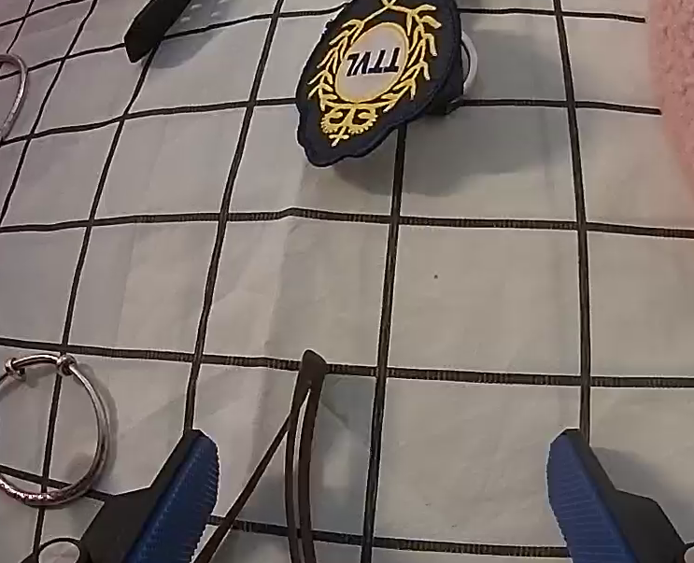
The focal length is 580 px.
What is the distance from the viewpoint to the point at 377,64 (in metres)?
0.149

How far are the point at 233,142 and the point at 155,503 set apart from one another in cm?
11.0

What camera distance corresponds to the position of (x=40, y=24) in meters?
0.224

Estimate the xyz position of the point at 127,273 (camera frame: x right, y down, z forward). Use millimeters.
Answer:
(-63, -3, 158)

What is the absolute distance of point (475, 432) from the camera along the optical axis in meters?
0.123

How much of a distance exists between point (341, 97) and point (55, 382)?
0.115m

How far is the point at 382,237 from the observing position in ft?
0.478

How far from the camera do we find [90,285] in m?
0.160

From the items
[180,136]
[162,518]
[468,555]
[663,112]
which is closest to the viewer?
[162,518]

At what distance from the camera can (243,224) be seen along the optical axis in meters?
0.154

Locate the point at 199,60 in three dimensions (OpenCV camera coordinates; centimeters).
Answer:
(-5.1, -7.6, 18.4)

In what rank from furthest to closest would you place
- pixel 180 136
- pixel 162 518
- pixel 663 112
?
1. pixel 180 136
2. pixel 663 112
3. pixel 162 518

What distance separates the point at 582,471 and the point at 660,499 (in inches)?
1.29

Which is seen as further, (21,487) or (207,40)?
(207,40)

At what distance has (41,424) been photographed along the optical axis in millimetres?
148

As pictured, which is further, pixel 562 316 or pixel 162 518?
pixel 562 316

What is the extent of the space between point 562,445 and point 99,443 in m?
0.114

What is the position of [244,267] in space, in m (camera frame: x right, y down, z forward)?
(-0.027, -0.004, 0.150)

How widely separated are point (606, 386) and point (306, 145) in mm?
98

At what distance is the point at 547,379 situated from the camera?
124 mm

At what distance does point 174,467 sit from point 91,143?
0.424 feet

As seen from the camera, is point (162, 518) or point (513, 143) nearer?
point (162, 518)

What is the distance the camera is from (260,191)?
15.7 cm
